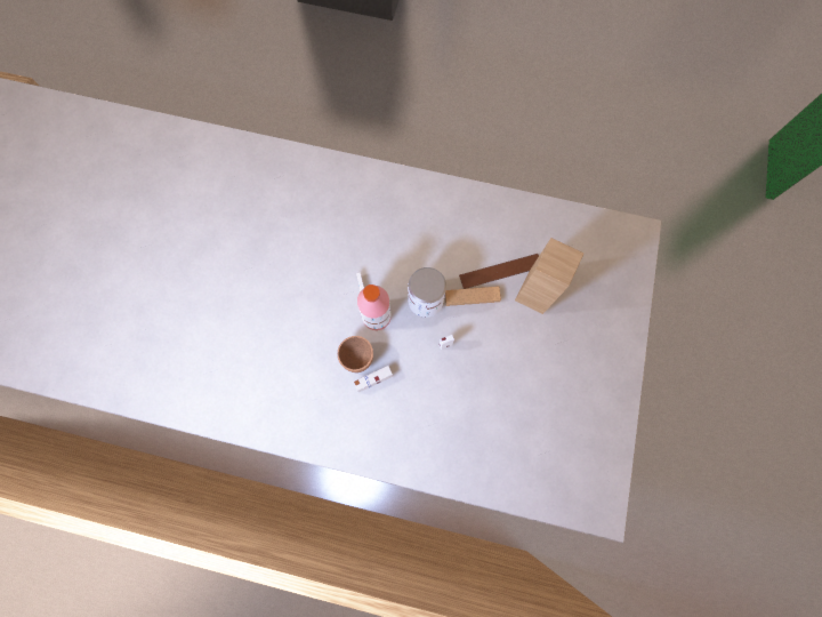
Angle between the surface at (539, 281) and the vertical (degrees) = 0
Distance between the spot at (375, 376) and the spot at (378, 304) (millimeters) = 159
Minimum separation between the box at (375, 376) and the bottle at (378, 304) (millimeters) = 82
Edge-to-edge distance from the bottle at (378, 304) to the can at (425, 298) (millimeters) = 41
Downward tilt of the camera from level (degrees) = 74
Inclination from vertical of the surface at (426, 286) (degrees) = 90
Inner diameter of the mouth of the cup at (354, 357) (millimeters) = 64
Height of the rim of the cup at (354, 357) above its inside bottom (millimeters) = 57
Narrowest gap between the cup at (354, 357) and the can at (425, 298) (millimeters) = 116
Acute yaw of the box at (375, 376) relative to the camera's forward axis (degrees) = 64
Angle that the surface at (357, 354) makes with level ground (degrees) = 1
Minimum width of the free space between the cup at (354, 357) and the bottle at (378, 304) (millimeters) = 32
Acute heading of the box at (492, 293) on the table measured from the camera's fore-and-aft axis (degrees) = 84
